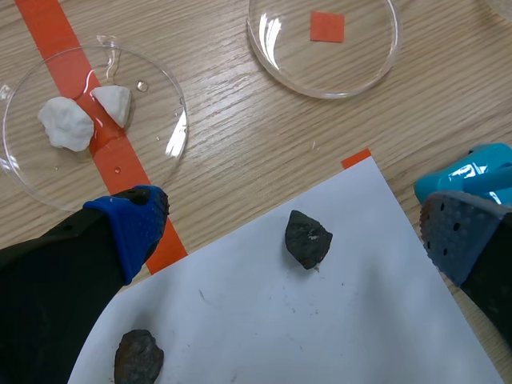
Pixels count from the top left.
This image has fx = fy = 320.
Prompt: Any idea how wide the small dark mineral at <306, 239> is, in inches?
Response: 0.9 inches or so.

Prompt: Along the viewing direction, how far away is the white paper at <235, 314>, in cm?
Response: It's about 15.7 centimeters away.

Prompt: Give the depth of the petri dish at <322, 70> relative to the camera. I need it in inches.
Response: Looks like 7.3 inches.

